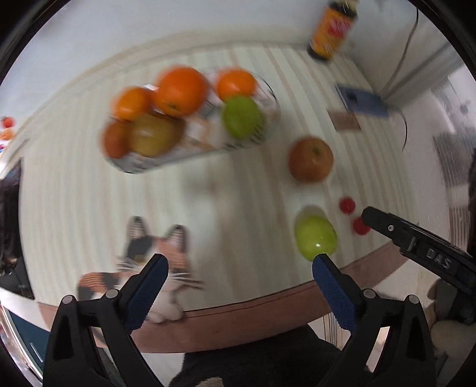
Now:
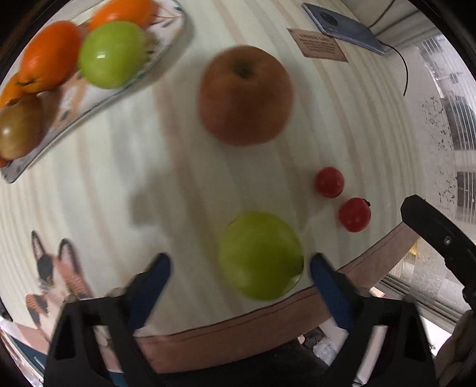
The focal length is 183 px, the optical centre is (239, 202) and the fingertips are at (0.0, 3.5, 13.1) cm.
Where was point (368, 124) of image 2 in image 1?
[372, 172]
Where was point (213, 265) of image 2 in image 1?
[286, 249]
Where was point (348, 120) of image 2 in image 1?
[359, 170]
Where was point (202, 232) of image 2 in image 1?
[283, 228]
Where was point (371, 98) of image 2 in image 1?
[374, 154]
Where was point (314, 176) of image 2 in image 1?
[339, 201]
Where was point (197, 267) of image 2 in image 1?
[277, 250]
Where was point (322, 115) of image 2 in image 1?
[343, 167]
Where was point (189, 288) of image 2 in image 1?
[270, 264]
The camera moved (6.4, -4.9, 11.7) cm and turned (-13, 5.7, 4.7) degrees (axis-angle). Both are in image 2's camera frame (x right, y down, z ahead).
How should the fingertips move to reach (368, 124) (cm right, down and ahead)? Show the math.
Match in image 1: (372, 172)
Lens distortion: too large to triangulate
Depth ≈ 15.5 cm
Right of the camera ≈ 14.7 cm
Down from the camera ≈ -8.8 cm
From the fingertips = (right, down, depth) - fingertips = (14.7, -8.8, 15.5) - (0.0, 3.5, 13.1) = (14.7, -12.3, 2.4) cm
If I closed now, would that point be between the fingertips? no
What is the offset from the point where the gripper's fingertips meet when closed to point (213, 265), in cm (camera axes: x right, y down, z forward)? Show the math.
Match in image 1: (286, 249)
Lens distortion: small
Without the rotation = (286, 249) rotated by (13, -5.7, -4.7) degrees = (268, 203)
Shift in y = 203 - 265 = -62 px
Pixels from centre = 203 - 202 = 1 px
Depth = (focal length * move down - pixels from centre * move ahead) / shift = (183 * (-4.9) - 1 * 11.7) / (-62) = (-896.7 - 11.7) / (-62) = -908.4 / (-62) = 14.7 cm
Right of the camera ≈ -2.2 cm
Down from the camera ≈ 5.3 cm
From the fingertips = (right, down, depth) - fingertips = (-2.2, 5.3, 14.7) - (0.0, 3.5, 13.1) = (-2.2, 1.8, 1.6) cm
If I closed now, would that point be between the fingertips? no
